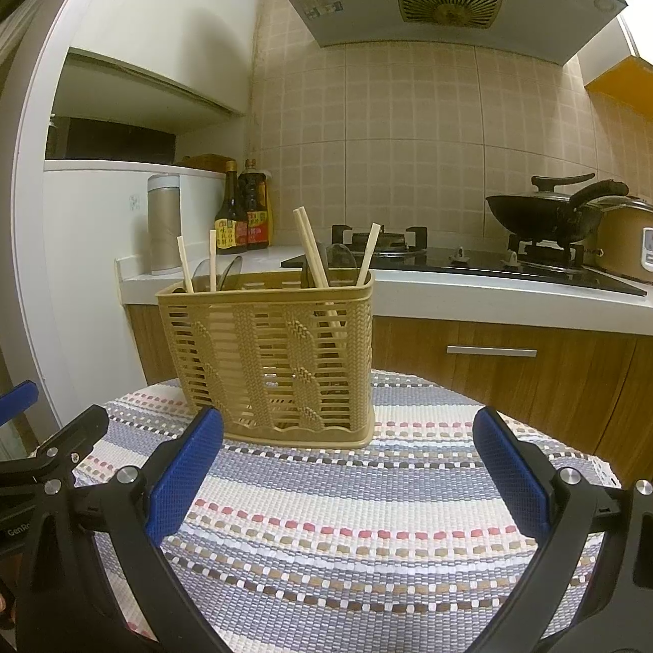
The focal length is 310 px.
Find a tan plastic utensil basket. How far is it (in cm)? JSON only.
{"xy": [275, 352], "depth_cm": 22.9}
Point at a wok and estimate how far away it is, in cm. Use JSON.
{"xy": [545, 214], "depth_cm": 52.0}
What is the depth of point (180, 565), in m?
0.14
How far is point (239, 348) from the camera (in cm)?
23.1
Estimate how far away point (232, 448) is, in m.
0.26
